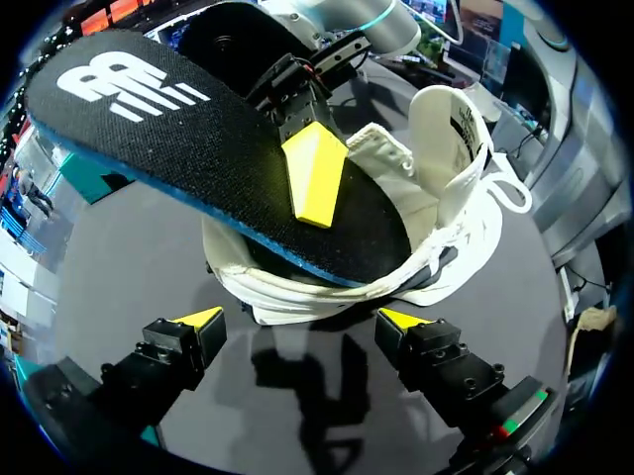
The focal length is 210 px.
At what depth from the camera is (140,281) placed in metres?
0.198

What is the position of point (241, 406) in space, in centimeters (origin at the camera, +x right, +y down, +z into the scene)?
(-6.3, 15.3, 13.6)

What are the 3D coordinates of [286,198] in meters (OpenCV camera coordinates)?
(-0.009, -0.014, 0.076)

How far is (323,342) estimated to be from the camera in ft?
0.544

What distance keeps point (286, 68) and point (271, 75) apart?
0.035 feet

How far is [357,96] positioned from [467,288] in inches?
17.19

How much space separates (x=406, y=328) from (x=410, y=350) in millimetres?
12

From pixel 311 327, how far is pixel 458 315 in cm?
15.0

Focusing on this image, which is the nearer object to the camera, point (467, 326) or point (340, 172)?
point (340, 172)

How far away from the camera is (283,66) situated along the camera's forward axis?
0.093 metres

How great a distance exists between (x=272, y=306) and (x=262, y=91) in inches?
5.10

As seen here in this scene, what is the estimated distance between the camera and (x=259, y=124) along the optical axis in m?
0.077

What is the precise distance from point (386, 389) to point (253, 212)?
0.182 meters

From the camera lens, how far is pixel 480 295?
0.170 metres

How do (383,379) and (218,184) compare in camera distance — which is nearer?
(218,184)

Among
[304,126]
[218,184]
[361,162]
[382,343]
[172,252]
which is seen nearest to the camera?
[218,184]

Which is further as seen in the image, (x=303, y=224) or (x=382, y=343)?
(x=382, y=343)

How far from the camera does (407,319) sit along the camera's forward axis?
9.0 cm

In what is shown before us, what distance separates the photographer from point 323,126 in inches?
3.06

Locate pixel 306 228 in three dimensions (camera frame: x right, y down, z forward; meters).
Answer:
(-0.001, -0.003, 0.079)

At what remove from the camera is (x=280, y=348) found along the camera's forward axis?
0.540ft

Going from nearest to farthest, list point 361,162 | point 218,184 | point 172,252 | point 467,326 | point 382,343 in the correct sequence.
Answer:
point 218,184 → point 382,343 → point 361,162 → point 467,326 → point 172,252

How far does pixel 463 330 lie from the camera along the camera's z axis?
0.510 ft
